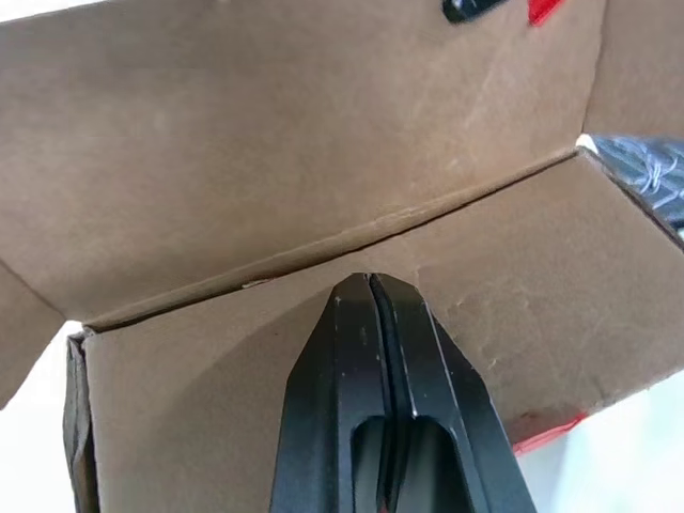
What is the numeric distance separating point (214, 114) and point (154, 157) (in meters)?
0.014

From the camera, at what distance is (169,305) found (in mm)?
105

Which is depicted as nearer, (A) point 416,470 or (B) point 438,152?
(A) point 416,470

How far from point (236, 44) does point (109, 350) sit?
74mm

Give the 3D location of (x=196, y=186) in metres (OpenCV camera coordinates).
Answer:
(-0.029, -0.015, 0.085)

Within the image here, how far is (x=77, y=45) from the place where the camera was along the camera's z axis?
0.062m

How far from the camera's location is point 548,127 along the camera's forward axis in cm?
11.4

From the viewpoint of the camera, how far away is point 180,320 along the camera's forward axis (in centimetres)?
10.2

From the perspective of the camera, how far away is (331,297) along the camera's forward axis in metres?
0.080

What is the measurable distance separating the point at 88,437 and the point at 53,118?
6.7 centimetres

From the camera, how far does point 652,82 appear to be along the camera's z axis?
0.103m

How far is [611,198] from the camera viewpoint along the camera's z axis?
112mm

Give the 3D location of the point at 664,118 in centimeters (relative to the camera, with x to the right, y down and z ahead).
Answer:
(8.2, -3.6, 10.5)

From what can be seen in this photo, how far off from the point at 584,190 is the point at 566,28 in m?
0.042

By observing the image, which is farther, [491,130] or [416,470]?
[491,130]

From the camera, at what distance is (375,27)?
7.7 cm

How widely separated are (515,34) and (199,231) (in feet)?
0.268

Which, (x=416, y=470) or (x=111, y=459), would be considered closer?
(x=416, y=470)

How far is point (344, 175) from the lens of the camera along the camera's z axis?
9.8 centimetres

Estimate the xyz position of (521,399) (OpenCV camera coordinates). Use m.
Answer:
(0.038, 0.030, 0.089)

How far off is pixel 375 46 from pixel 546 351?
0.074 meters
